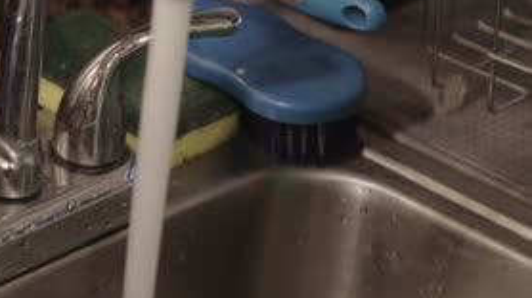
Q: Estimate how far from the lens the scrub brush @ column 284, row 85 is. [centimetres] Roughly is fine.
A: 130 cm.
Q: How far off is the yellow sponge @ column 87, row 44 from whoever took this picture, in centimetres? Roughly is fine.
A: 131 cm.
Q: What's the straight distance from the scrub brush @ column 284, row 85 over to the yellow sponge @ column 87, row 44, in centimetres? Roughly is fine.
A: 11 cm.
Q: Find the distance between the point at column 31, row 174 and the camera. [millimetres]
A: 1221 mm.
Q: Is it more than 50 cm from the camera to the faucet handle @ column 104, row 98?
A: Yes.
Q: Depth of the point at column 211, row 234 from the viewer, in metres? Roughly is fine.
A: 1.30 m.
